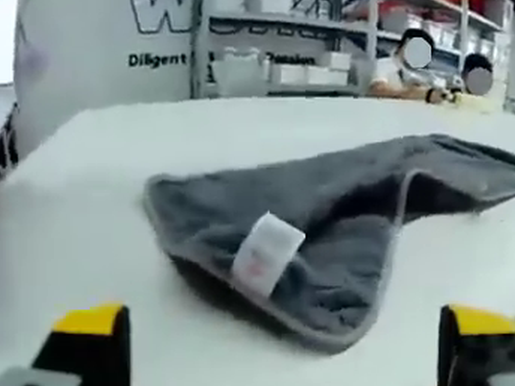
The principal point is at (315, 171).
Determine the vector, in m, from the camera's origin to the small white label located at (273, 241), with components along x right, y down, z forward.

(-0.015, 0.046, 0.186)

